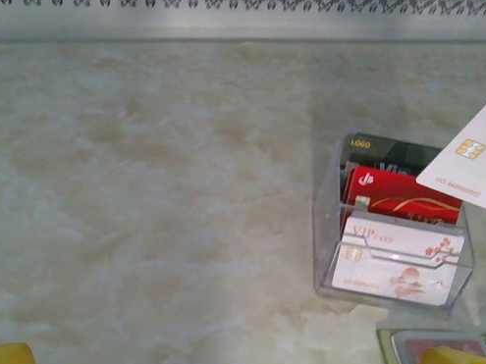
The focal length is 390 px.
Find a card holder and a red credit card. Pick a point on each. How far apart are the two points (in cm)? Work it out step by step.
Card holder: pixel (379, 263), depth ≈ 28.6 cm
Red credit card: pixel (388, 192), depth ≈ 29.6 cm
Offset across the image ≈ 5.4 cm
Depth offset = 29.6 - 28.6 = 1.0 cm
Straight-line distance = √(offset across the image² + depth offset²) = √(5.4² + 1.0²) = 5.5 cm
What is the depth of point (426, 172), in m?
0.198
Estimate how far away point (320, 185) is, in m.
0.379
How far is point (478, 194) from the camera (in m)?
0.202
